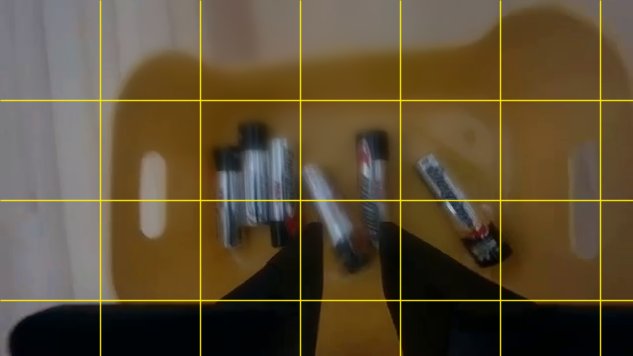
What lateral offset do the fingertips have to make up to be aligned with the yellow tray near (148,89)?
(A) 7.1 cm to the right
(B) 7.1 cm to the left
B

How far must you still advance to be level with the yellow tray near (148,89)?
2.1 cm

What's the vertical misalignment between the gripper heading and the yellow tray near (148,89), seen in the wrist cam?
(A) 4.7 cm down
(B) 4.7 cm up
B

